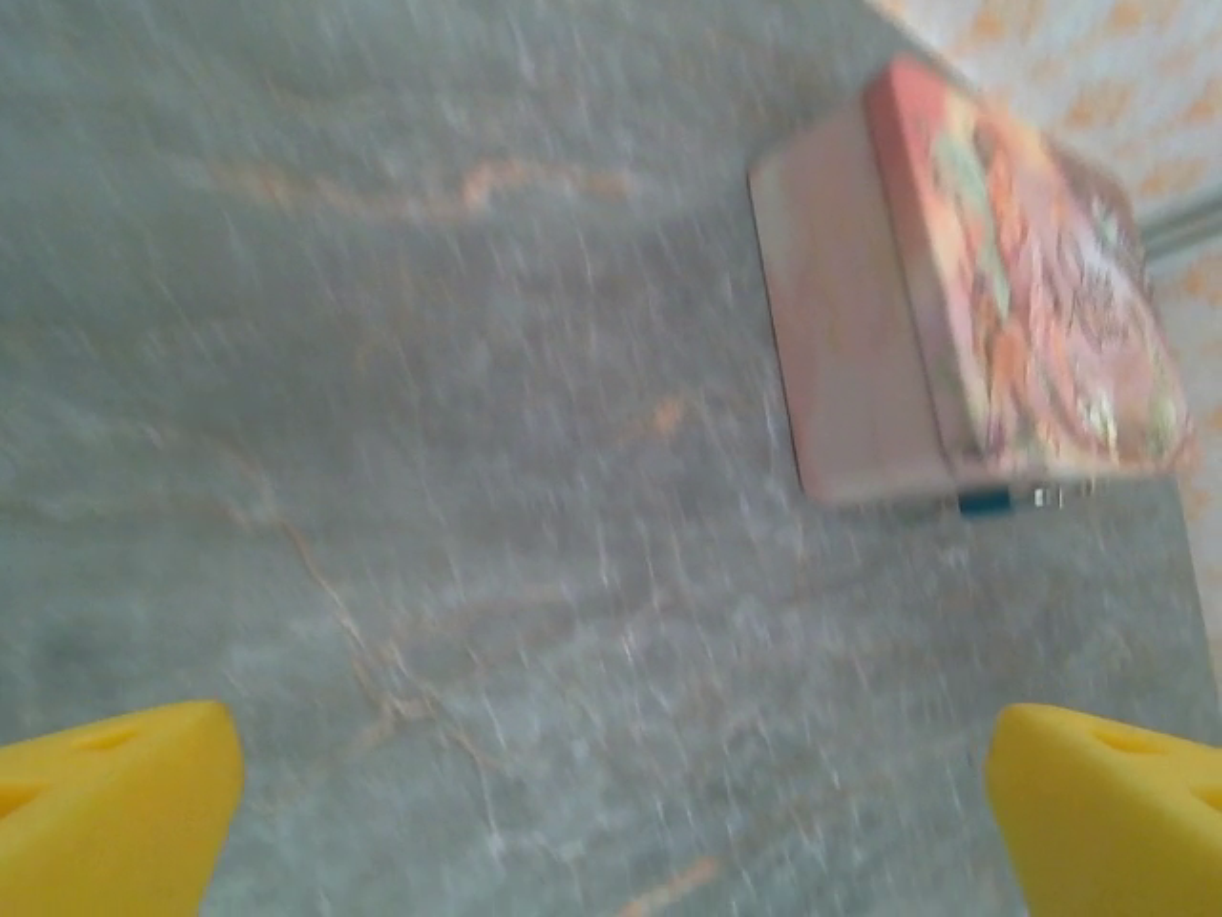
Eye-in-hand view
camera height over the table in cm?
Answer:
Roughly 22 centimetres.
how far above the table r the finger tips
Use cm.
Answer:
Roughly 14 centimetres.
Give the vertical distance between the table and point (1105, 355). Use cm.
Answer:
Roughly 8 centimetres.
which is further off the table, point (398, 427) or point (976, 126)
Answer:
Point (976, 126).
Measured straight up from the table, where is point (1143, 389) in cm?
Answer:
Roughly 9 centimetres.
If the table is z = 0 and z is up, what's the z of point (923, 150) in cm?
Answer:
Roughly 8 centimetres.
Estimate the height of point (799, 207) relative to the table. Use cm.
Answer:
Roughly 3 centimetres.
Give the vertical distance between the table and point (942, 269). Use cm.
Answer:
Roughly 9 centimetres.
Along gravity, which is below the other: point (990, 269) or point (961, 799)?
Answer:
Point (961, 799).
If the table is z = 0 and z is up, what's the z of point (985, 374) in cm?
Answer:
Roughly 9 centimetres.
